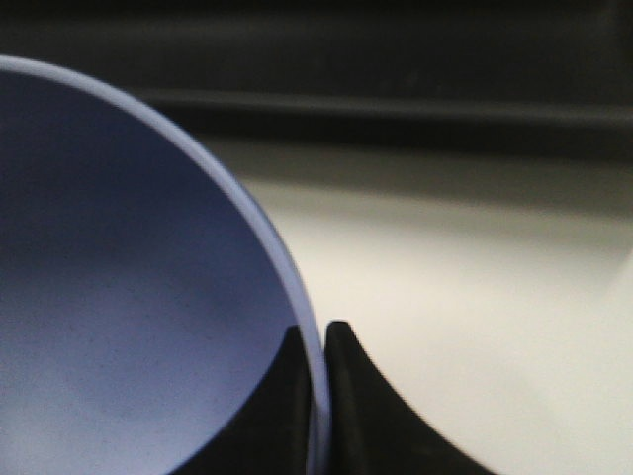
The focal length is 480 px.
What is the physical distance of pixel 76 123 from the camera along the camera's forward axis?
0.401 feet

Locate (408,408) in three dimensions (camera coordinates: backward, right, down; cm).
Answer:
(-7.8, 1.4, 2.9)

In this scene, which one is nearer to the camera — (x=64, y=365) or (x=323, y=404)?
(x=323, y=404)

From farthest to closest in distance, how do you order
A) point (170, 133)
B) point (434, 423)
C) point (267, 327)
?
1. point (434, 423)
2. point (267, 327)
3. point (170, 133)

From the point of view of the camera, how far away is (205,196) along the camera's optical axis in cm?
13.1

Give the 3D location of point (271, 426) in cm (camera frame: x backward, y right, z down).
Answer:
(-7.3, -0.7, 3.0)

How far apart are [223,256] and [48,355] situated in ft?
0.208

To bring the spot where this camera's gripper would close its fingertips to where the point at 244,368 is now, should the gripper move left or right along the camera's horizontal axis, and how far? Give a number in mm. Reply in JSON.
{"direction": "left", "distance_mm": 23}

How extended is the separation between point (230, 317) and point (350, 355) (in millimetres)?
57

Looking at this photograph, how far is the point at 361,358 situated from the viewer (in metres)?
0.095

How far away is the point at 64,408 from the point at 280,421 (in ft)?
0.346

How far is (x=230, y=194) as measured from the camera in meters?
0.121

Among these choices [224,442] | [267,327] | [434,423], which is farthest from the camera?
[434,423]

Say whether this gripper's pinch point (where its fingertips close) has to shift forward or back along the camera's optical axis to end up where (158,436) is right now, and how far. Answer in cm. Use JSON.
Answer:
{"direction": "forward", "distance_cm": 2.9}

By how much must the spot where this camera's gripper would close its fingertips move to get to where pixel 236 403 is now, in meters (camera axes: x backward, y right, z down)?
(-0.026, -0.025, 0.020)

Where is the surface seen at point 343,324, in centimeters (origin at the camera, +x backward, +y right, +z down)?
(-11.1, 0.5, 2.2)

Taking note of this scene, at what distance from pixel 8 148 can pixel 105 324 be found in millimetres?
56

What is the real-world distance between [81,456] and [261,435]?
0.106 meters

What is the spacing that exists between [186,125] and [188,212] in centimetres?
19.7

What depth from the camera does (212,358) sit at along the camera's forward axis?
0.145 m

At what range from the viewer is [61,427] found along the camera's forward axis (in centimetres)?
14.7

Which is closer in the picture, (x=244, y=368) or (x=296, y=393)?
(x=296, y=393)

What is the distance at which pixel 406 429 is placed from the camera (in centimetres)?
7.1

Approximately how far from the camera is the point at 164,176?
0.430ft

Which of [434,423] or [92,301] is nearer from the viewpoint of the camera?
[92,301]

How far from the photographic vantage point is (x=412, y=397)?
0.270 meters

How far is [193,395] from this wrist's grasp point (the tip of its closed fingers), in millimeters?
52
